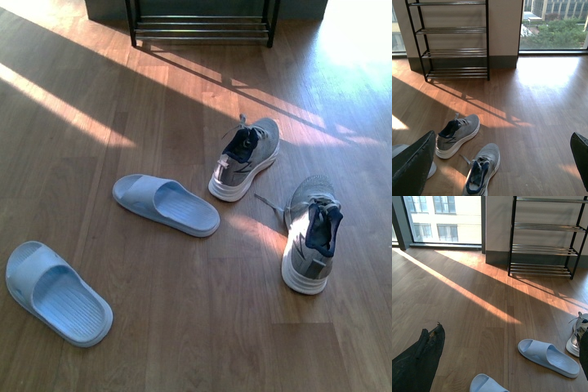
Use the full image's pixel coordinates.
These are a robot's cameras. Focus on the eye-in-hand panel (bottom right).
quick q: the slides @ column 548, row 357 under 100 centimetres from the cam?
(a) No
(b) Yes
(b) Yes
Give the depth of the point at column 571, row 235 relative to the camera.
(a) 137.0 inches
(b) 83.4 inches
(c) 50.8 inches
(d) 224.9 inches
(c) 50.8 inches
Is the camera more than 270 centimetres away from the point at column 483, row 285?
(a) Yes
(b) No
(b) No
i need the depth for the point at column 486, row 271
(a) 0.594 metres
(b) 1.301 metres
(b) 1.301 metres
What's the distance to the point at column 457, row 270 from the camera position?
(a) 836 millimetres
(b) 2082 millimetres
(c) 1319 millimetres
(c) 1319 millimetres
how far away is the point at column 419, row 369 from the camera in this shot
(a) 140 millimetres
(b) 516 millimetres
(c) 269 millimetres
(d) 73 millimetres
(d) 73 millimetres
